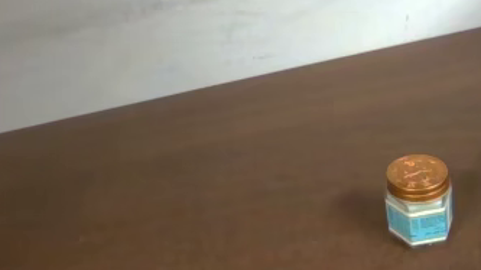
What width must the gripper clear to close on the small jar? The true width of the small jar is 4.1 centimeters.
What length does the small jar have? The span of the small jar along its longest direction is 6.0 centimeters.
